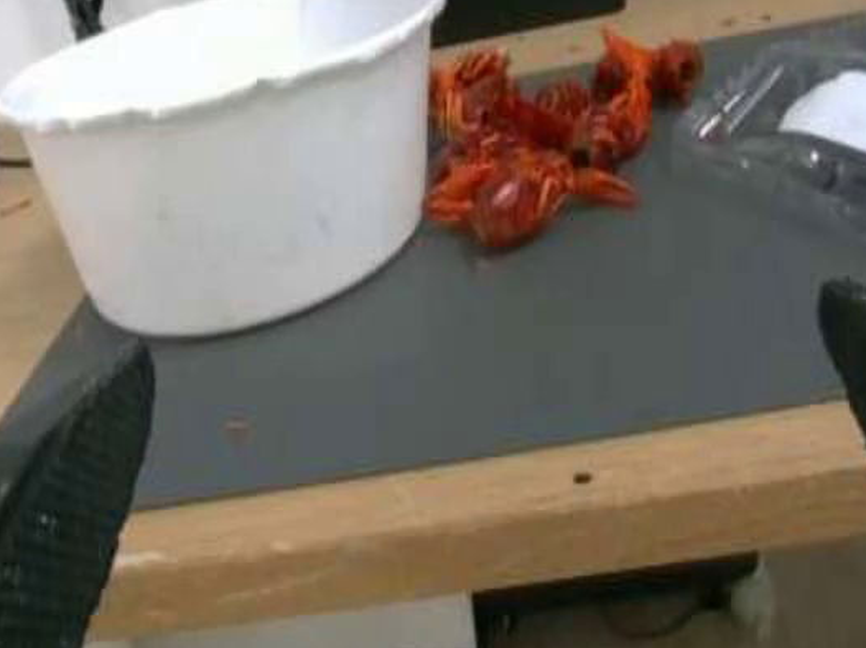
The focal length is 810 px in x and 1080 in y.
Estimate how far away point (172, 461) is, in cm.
29.5
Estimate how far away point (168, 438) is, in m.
0.307
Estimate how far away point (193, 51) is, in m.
0.507
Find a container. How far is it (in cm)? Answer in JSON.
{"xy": [226, 147], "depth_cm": 32.5}
